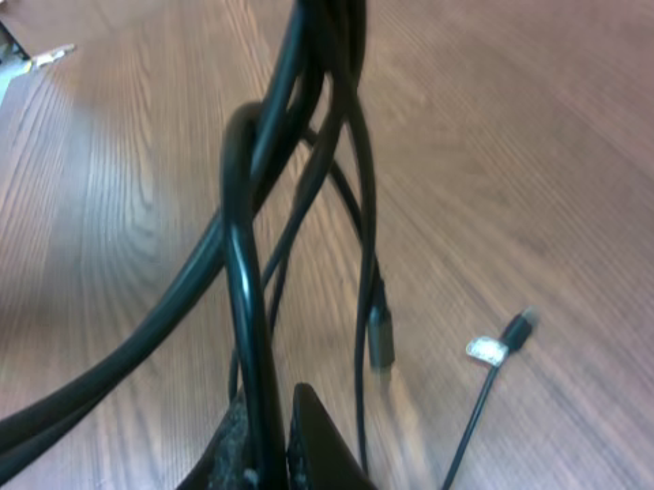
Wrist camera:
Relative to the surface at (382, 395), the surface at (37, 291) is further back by 11.8 centimeters.
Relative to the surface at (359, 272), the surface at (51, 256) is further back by 8.7 centimeters.
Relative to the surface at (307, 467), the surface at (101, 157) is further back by 44.0 centimeters.
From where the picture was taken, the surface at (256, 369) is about 7.2 centimeters away.
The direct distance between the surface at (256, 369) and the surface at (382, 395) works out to 22.0 centimeters.
